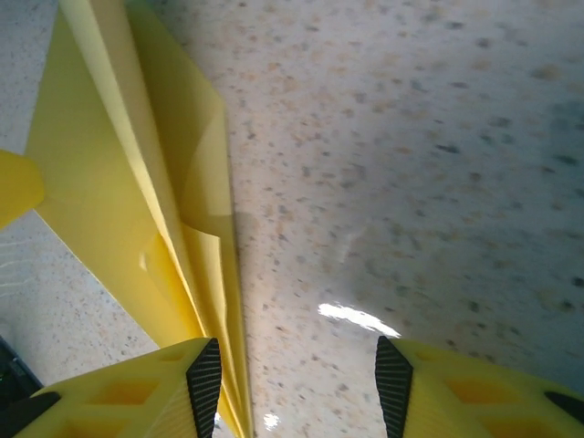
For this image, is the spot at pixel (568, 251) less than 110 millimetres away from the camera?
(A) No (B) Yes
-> (B)
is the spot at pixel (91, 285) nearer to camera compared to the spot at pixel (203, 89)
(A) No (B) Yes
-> (A)
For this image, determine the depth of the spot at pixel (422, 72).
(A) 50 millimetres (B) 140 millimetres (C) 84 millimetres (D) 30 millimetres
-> (C)
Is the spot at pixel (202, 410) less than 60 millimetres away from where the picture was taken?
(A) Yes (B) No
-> (B)
